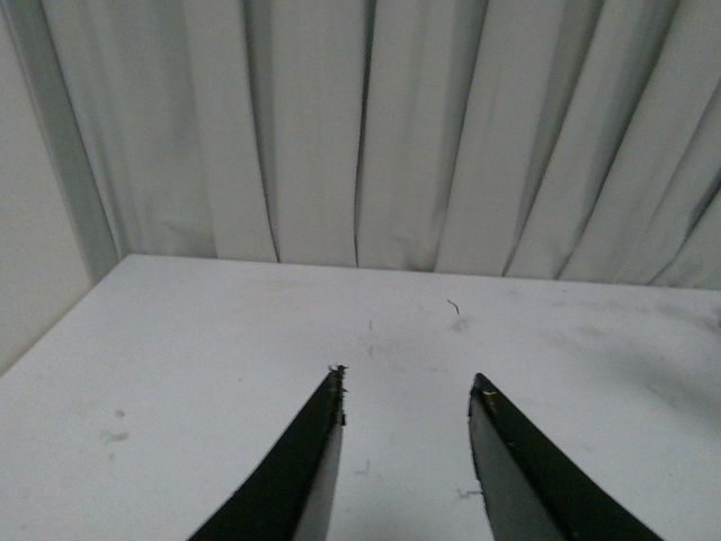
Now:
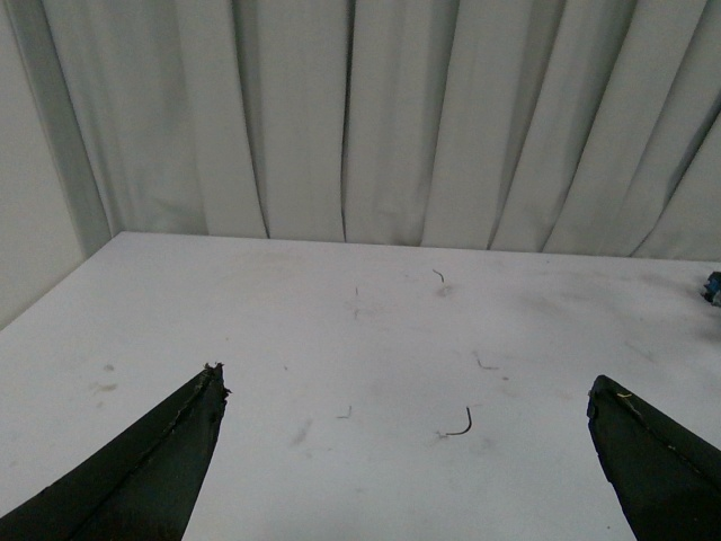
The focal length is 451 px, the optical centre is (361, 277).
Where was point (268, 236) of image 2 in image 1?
[278, 260]
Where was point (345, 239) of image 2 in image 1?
[357, 264]
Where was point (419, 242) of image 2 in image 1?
[433, 268]
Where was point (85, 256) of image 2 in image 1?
[92, 282]
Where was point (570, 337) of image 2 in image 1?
[590, 379]
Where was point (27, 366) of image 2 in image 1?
[36, 411]
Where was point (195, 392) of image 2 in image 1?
on the gripper
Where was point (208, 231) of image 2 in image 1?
[217, 254]
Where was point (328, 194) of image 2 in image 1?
[341, 220]
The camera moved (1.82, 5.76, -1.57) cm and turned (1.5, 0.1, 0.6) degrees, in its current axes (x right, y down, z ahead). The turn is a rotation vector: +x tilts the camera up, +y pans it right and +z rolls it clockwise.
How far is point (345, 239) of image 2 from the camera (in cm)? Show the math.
In image 1: (357, 264)
Lens distortion: small
Corrected for the turn = (357, 264) rotated by (-1.5, -0.1, -0.6) degrees = (356, 276)
Shift in y = 276 - 239 = 37 px
Pixels from centre = 276 - 277 = -1 px
Depth = (focal length * move down - pixels from centre * move ahead) / shift = (451 * 5.76 - (-1) * (-1.57)) / 37 = (2597.76 - 1.57) / 37 = 2596.19 / 37 = 70.2 cm
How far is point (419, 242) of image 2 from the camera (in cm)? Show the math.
In image 1: (433, 268)
Lens distortion: small
Corrected for the turn = (433, 268) rotated by (-1.5, -0.1, -0.6) degrees = (432, 279)
Shift in y = 279 - 242 = 37 px
Pixels from centre = 279 - 277 = 2 px
Depth = (focal length * move down - pixels from centre * move ahead) / shift = (451 * 5.76 - 2 * (-1.57)) / 37 = (2597.76 - (-3.14)) / 37 = 2600.9 / 37 = 70.3 cm
